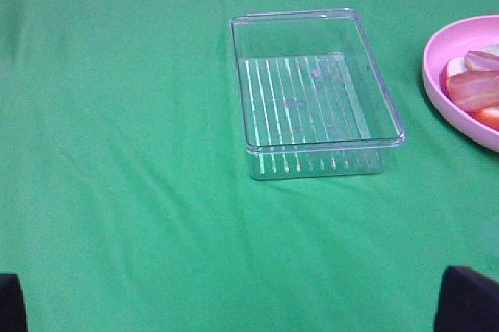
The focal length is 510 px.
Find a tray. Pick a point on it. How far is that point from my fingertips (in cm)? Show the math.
Where the fingertips would meet: at (229, 305), depth ≈ 12.1 cm
Tray: at (316, 157), depth ≈ 45.9 cm
Forward = object depth - fingertip depth = 45.9 - 12.1 = 33.8 cm
Right of the fingertips ≈ 7.7 cm
Down from the fingertips ≈ -4.3 cm
Distance = √(forward² + right² + down²) = √(33.8² + 7.7² + (-4.3)²) = 34.9 cm
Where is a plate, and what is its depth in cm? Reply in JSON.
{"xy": [437, 91], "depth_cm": 49.2}
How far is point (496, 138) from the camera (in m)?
0.459
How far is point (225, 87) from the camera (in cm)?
53.8
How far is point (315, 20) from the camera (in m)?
0.547
